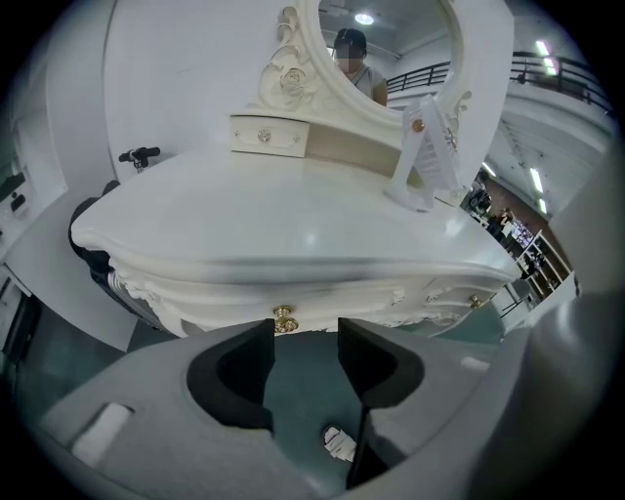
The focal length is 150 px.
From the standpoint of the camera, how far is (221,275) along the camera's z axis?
0.083 metres

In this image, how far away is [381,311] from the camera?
0.701ft

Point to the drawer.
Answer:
(294, 298)

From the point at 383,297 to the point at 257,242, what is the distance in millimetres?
170

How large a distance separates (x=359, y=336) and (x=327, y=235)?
7.7 cm

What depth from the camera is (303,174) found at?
0.720ft

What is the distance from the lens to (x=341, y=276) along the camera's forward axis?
103 mm

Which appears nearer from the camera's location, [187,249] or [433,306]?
[187,249]

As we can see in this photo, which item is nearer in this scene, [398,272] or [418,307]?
[398,272]

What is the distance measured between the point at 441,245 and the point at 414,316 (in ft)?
0.659

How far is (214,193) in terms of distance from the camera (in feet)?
0.448

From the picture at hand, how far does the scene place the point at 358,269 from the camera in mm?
103

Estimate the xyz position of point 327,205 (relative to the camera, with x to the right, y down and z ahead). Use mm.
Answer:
(18, -47, 157)

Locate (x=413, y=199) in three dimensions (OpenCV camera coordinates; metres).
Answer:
(0.156, -0.074, 0.192)

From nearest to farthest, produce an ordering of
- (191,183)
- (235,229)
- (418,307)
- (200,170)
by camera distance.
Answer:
(235,229)
(191,183)
(200,170)
(418,307)

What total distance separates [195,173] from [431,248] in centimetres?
32.7

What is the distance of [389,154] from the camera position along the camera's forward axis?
0.321m

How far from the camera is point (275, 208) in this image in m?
0.135
